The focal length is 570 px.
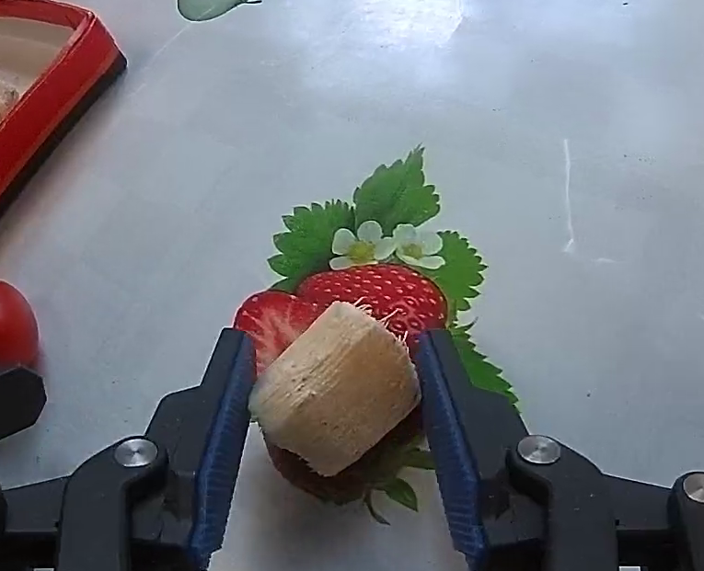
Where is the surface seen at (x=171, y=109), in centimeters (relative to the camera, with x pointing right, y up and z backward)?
(-6.8, 6.5, -19.8)

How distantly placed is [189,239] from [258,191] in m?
0.026

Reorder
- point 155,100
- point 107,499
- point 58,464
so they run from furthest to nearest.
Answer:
point 155,100 → point 58,464 → point 107,499

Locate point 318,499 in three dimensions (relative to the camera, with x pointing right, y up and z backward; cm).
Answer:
(-0.7, -5.1, -12.7)

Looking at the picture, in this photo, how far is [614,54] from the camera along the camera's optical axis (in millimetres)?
160

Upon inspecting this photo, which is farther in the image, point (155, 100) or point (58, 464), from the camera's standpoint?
point (155, 100)

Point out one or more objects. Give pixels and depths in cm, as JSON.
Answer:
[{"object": "worktop", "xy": [502, 27], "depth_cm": 17.6}, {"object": "pale cut block", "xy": [337, 413], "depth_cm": 11.1}]

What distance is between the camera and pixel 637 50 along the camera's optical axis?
0.520 ft

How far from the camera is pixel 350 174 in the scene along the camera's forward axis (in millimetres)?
164

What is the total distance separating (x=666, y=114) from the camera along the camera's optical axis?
14.6cm

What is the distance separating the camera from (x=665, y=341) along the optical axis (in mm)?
122

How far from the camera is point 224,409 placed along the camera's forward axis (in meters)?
0.096

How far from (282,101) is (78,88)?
8.9 cm

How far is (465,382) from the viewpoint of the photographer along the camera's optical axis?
0.103 m

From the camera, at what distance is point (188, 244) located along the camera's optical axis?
0.168m

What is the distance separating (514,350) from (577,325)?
0.017m

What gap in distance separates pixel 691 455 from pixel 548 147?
0.093 meters

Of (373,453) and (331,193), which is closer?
(373,453)
